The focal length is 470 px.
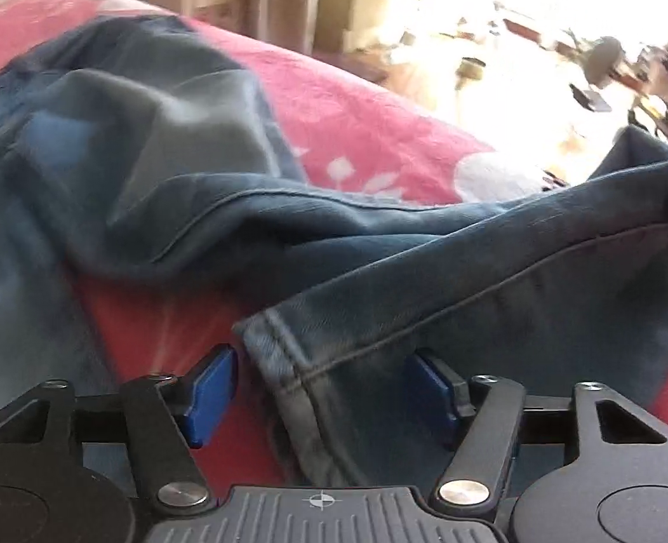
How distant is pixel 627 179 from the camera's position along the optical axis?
148 mm

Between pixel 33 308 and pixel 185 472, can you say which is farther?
pixel 33 308

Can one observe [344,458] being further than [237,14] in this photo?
No

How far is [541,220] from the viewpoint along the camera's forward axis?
0.149 m

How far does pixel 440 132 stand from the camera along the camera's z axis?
0.324 meters

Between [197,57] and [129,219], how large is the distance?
172 mm

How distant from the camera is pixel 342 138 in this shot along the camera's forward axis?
0.293 m

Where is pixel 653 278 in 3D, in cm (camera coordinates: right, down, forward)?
(12.3, 0.4, 15.4)

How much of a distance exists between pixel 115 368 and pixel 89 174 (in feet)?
0.301

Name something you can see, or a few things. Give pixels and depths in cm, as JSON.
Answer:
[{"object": "leg hem", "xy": [315, 366], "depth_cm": 14.2}]

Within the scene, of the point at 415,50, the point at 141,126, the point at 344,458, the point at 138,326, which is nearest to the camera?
the point at 344,458

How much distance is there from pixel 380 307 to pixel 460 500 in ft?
0.285

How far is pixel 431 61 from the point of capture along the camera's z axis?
177.7 cm

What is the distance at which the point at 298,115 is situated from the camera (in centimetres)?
30.8

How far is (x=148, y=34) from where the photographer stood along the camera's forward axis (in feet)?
1.025

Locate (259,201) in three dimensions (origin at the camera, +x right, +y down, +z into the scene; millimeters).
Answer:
(-26, -25, 166)

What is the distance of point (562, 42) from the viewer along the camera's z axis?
216.2 cm

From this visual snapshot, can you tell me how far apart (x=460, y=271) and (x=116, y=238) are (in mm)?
131
